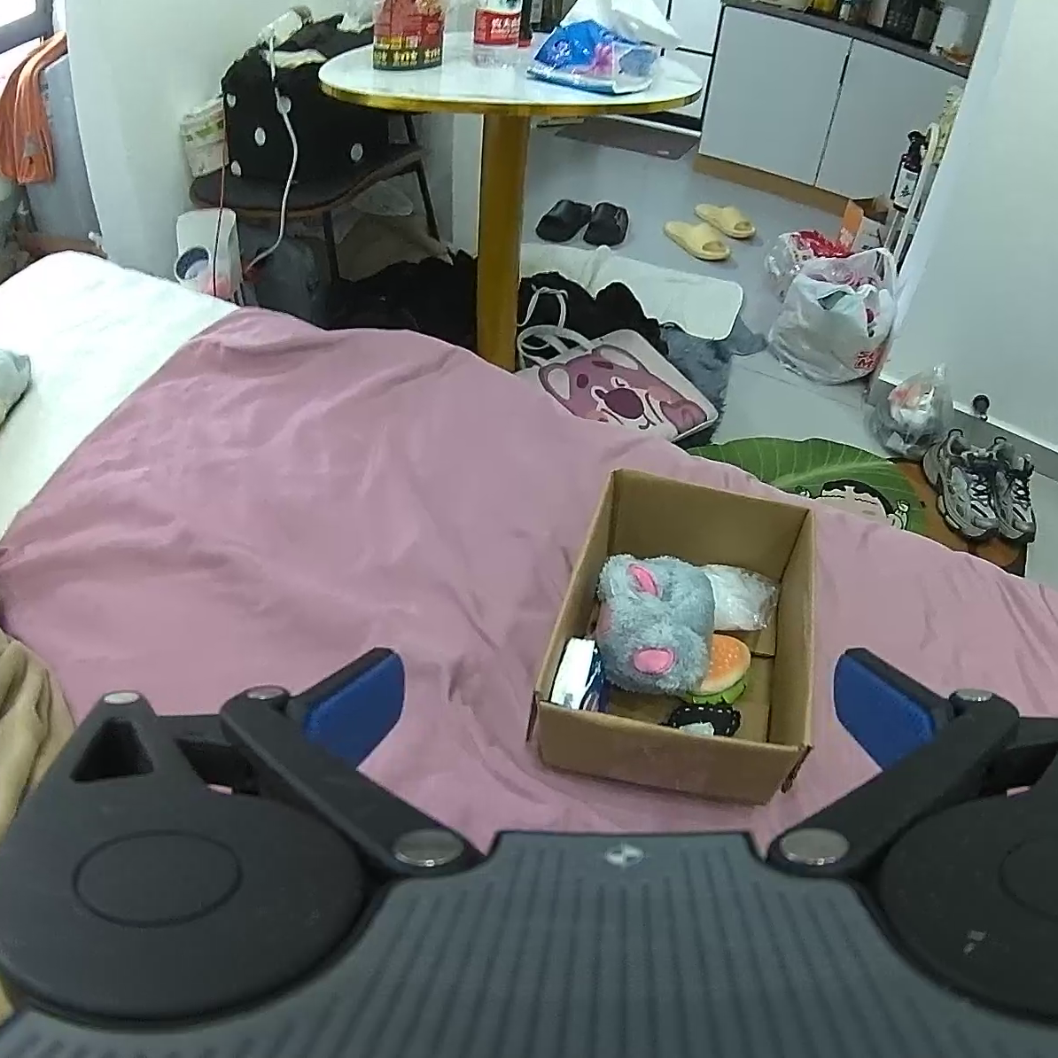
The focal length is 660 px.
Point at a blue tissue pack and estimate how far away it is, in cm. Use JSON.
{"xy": [581, 56], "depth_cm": 65.6}
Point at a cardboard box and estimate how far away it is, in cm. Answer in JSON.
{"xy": [650, 516], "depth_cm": 48.9}
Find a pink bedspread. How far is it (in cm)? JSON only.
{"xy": [300, 500], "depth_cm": 51.7}
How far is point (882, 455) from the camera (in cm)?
134.2
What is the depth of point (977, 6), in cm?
172.4
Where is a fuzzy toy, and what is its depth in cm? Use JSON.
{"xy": [655, 608], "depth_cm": 37.9}
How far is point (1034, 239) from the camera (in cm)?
108.8
